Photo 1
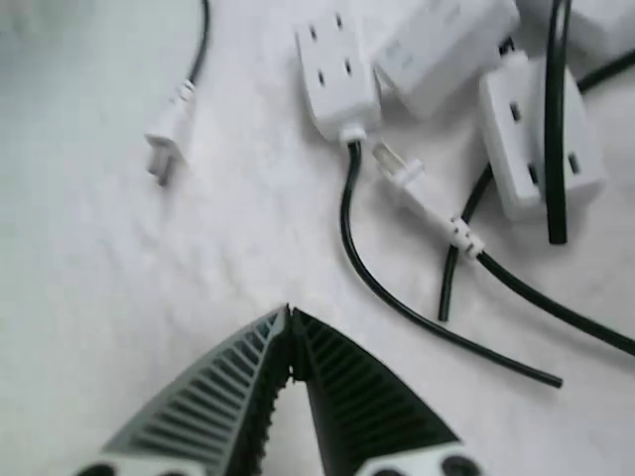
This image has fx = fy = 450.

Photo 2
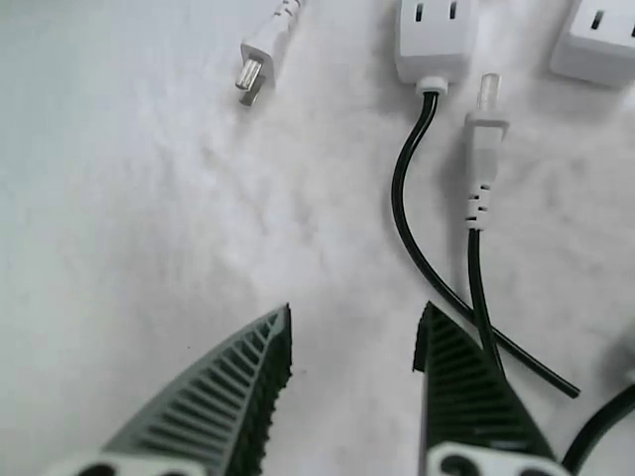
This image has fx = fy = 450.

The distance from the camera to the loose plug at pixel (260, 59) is 6.2 in.
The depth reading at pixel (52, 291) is 7.2 in.
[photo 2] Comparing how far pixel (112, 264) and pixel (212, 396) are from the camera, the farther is pixel (112, 264).
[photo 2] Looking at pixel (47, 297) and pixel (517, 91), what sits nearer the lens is pixel (517, 91).
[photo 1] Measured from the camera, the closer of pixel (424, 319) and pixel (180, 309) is pixel (424, 319).
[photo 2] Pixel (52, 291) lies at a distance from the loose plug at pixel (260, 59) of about 4.8 in.
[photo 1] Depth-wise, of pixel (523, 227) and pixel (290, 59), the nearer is pixel (523, 227).
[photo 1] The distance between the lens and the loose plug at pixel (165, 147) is 7.2 in.
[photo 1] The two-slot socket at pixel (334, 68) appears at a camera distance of 6.6 in.
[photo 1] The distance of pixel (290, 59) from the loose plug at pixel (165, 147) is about 2.5 in.
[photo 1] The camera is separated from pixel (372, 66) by 6.5 in.
